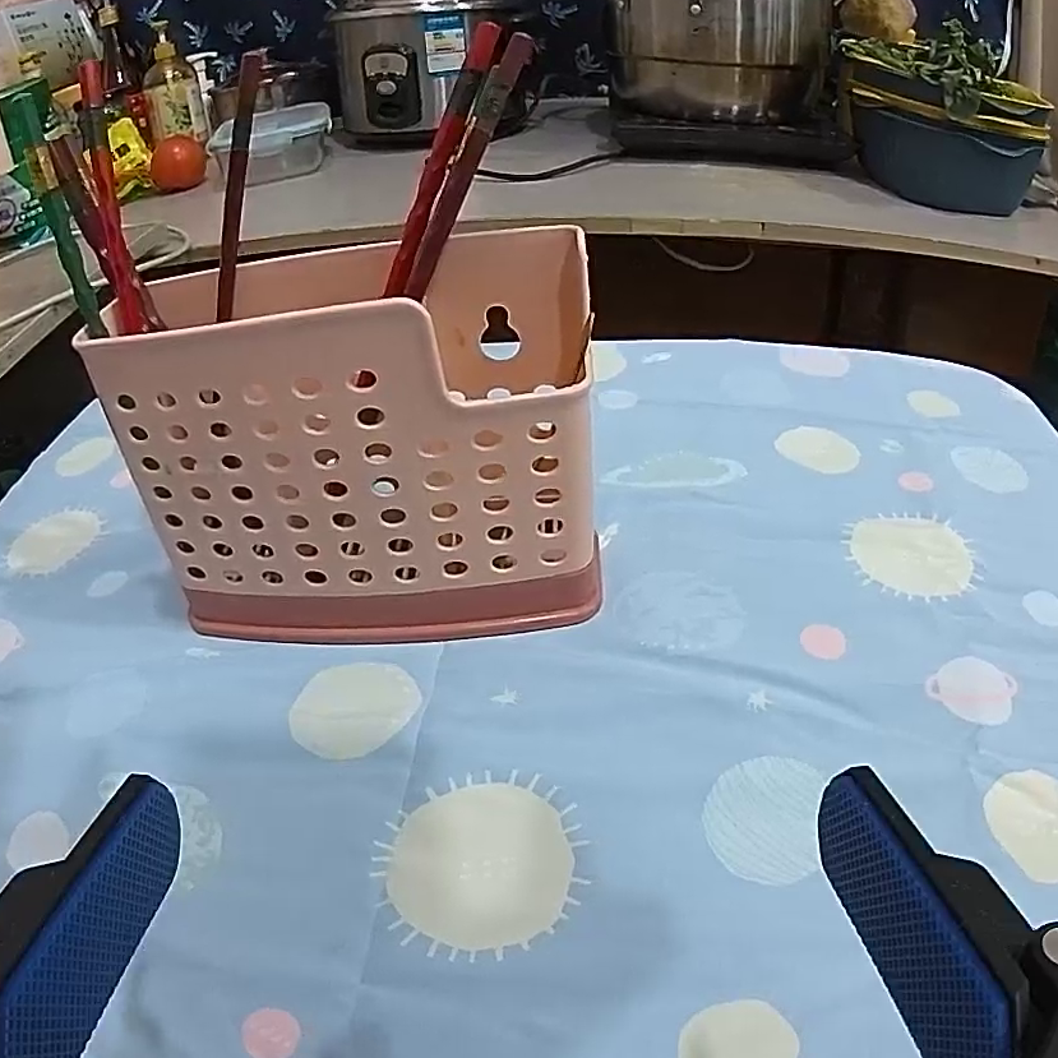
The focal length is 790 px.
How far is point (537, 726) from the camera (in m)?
0.29
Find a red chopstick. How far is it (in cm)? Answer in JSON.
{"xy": [483, 47], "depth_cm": 24.9}
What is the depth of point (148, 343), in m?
0.24
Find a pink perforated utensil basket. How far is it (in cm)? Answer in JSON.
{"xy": [349, 462], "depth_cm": 27.6}
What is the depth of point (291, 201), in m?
0.77
